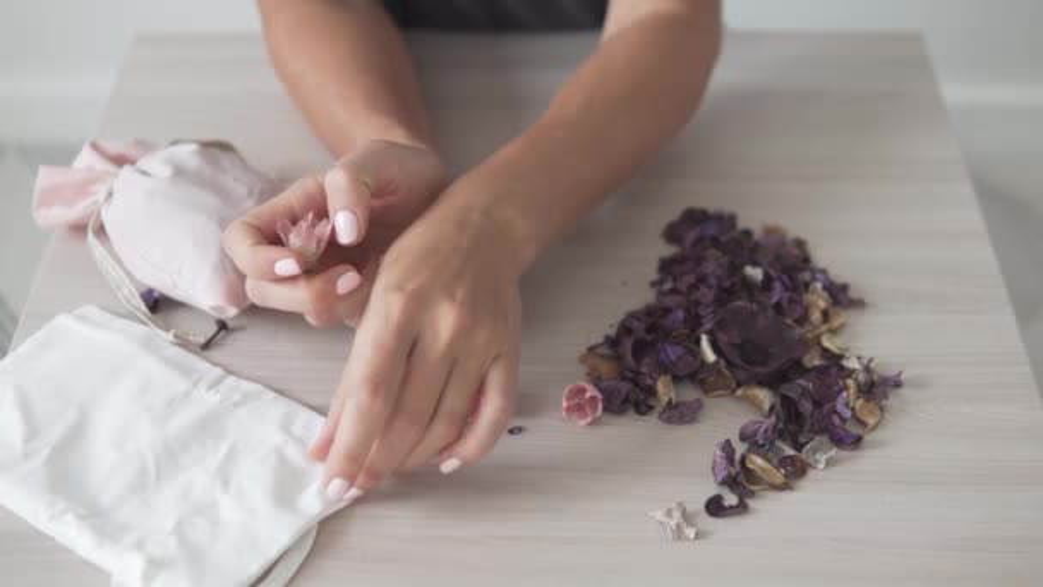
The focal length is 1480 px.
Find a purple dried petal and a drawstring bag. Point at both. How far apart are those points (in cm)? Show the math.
Purple dried petal: at (757, 338), depth ≈ 82.5 cm
Drawstring bag: at (158, 218), depth ≈ 84.8 cm
Difference in the image plane ≈ 34.7 cm
Depth difference = 84.8 − 82.5 = 2.3 cm
Total distance = √(difference in the image plane² + depth difference²) = √(34.7² + 2.3²) = 34.8 cm
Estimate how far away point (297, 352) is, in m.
0.845
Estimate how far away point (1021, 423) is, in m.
0.804
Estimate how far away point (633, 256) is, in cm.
90.7
